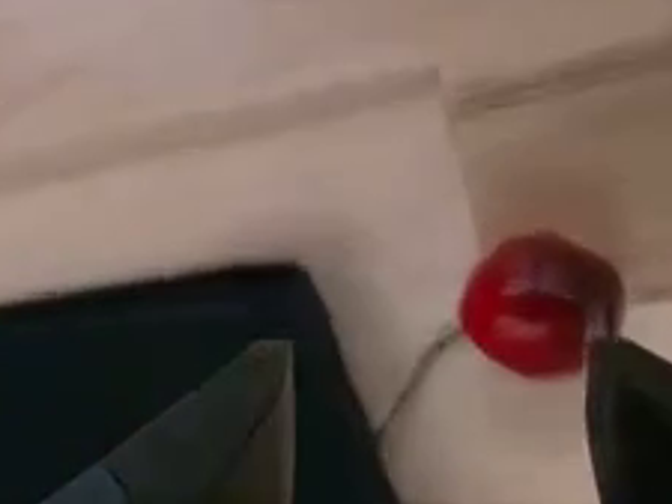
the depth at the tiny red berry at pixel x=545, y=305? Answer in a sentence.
The camera is 134 millimetres from the tiny red berry at pixel x=545, y=305.
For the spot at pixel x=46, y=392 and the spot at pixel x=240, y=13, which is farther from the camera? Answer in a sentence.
That would be the spot at pixel x=46, y=392.
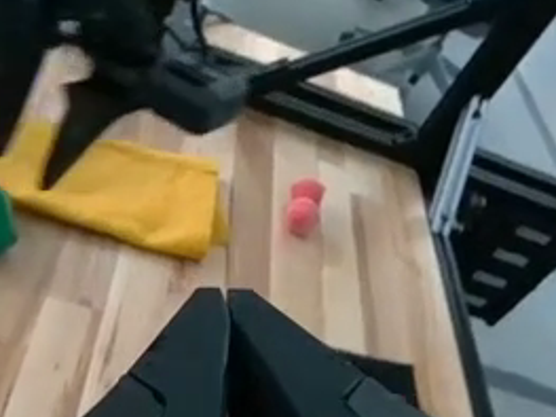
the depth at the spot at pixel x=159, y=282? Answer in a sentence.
The camera is 542 millimetres from the spot at pixel x=159, y=282.
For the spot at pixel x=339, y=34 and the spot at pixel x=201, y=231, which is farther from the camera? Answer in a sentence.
That would be the spot at pixel x=339, y=34.
